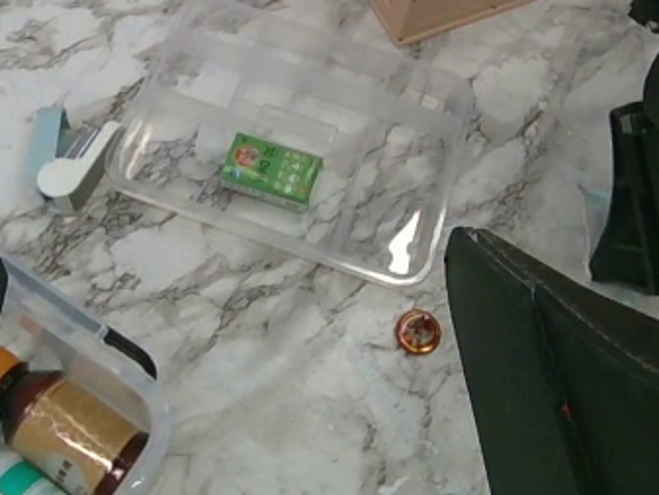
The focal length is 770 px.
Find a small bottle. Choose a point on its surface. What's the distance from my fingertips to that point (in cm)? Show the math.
Where the fingertips would meet: at (222, 246), depth ≈ 14.9 cm
Small bottle: at (53, 423), depth ≈ 37.3 cm
Forward = object depth - fingertip depth = 37.3 - 14.9 = 22.4 cm
Right of the fingertips ≈ -9.3 cm
Down from the fingertips ≈ 11.4 cm
Distance = sqrt(forward^2 + right^2 + down^2) = sqrt(22.4^2 + (-9.3)^2 + 11.4^2) = 26.8 cm
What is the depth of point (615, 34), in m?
0.563
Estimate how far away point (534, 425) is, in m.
0.105
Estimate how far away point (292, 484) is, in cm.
40.7
